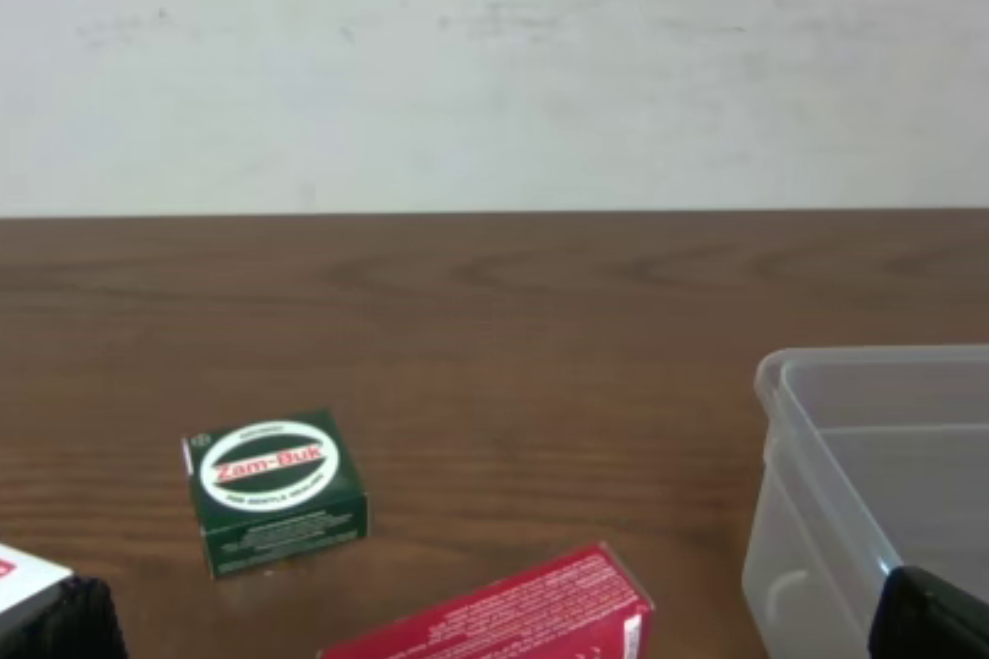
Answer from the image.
what depth is the green box at
A) 11.4 centimetres
B) 6.9 centimetres
C) 31.1 centimetres
D) 18.8 centimetres

C) 31.1 centimetres

3 centimetres wide hole, the green box pass or not
A) No
B) Yes

A) No

